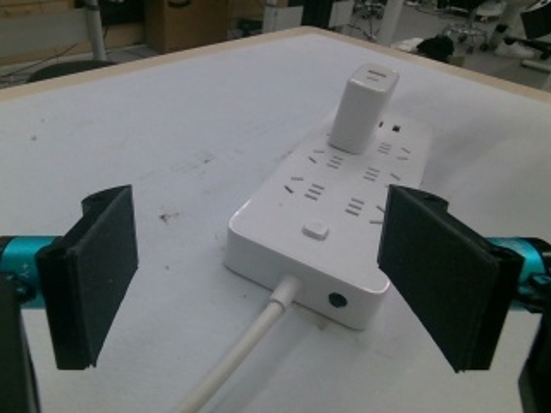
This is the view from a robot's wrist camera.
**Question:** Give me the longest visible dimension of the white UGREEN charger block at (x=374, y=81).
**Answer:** 6.4 cm

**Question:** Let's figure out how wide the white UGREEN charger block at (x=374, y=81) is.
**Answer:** 2.9 cm

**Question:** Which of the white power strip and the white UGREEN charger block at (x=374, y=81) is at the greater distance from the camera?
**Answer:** the white UGREEN charger block

